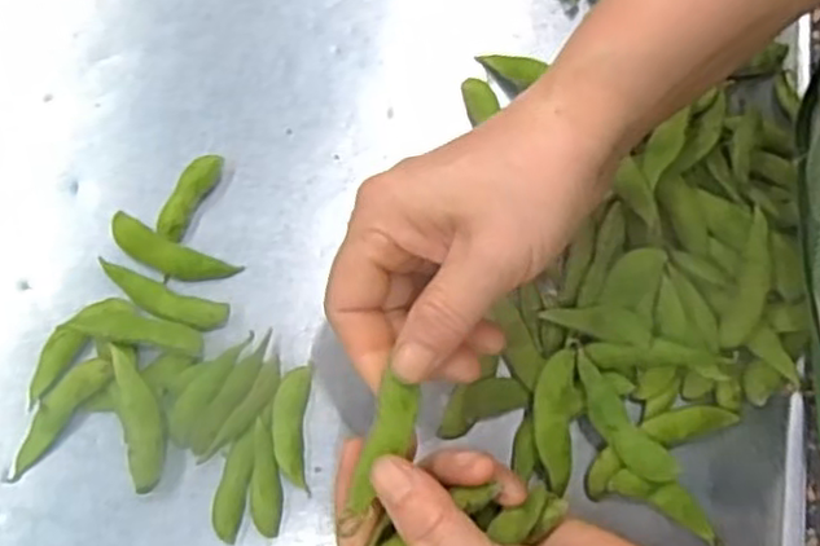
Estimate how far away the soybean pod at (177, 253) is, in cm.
38.1
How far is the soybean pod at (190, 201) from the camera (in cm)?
39.1
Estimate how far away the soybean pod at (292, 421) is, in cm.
36.3
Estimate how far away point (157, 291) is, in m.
0.372
